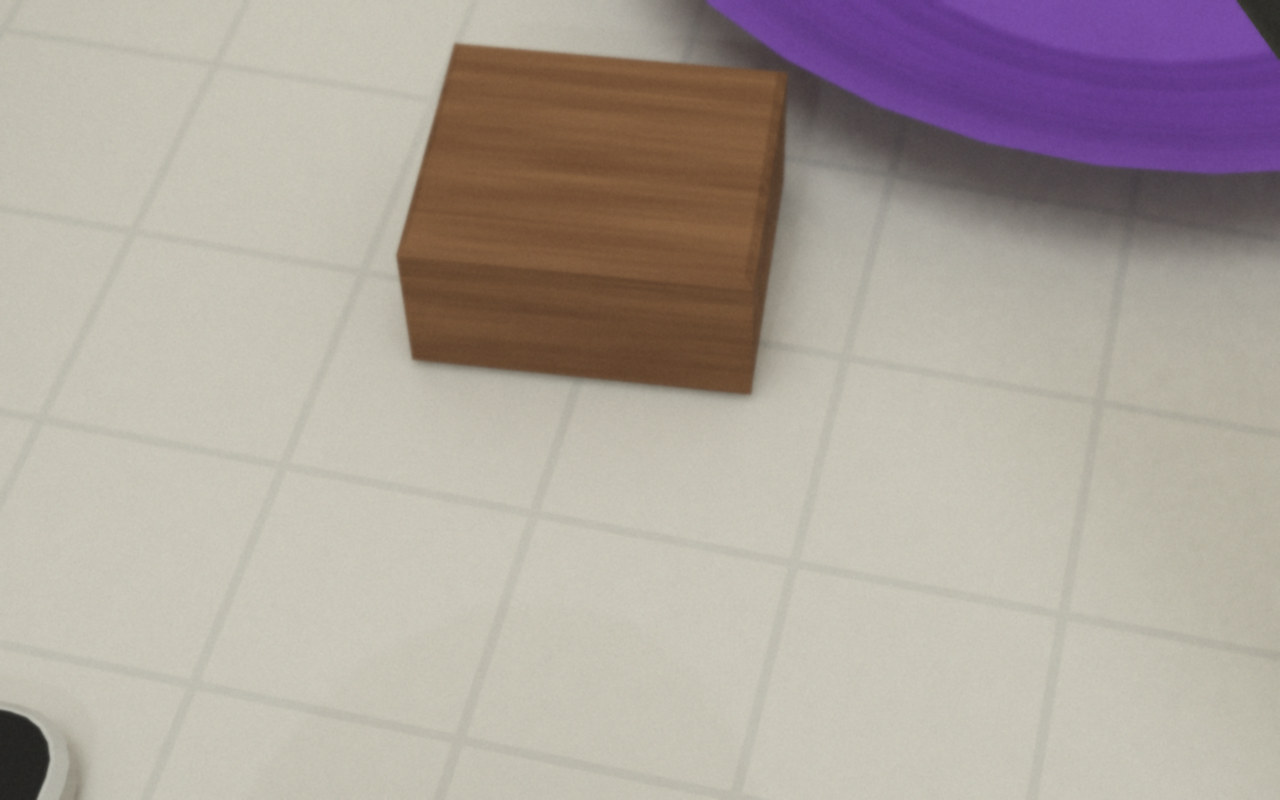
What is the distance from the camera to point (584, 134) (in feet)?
1.136

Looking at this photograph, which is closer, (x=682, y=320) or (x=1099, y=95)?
(x=682, y=320)

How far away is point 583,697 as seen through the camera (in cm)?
32.0

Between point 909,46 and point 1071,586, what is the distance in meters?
0.091

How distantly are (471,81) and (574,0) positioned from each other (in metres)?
0.052

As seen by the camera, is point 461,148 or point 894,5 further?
point 894,5

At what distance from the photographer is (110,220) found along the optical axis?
1.222ft

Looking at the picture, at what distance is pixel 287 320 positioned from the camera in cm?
36.0

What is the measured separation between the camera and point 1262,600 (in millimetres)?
327

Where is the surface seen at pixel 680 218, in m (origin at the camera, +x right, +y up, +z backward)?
(0.005, 0.025, -0.336)

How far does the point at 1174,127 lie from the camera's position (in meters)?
0.357

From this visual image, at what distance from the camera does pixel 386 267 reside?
0.366 metres

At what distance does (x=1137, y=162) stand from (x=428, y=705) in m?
0.123

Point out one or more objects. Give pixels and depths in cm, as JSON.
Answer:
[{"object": "block", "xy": [596, 218], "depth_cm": 33.7}]

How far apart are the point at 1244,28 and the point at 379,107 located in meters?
0.135

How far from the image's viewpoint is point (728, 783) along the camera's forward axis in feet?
1.024

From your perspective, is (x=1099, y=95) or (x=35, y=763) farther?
(x=1099, y=95)

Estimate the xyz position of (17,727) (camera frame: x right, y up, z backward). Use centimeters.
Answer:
(-7.8, -4.1, -31.0)
